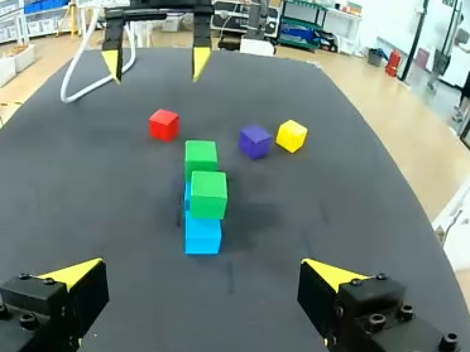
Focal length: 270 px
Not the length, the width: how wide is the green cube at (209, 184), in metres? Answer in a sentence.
The green cube at (209, 184) measures 0.028m across.
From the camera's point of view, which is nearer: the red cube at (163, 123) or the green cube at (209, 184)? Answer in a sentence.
Measured from the camera, the closer of the red cube at (163, 123) and the green cube at (209, 184) is the green cube.
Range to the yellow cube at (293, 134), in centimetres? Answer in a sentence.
Looking through the camera, the yellow cube at (293, 134) is about 35.2cm away.
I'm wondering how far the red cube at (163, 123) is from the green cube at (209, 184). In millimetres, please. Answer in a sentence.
The distance from the green cube at (209, 184) to the red cube at (163, 123) is 152mm.
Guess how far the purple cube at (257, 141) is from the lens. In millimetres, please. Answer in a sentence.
The z-distance from the camera to the purple cube at (257, 141) is 329mm.
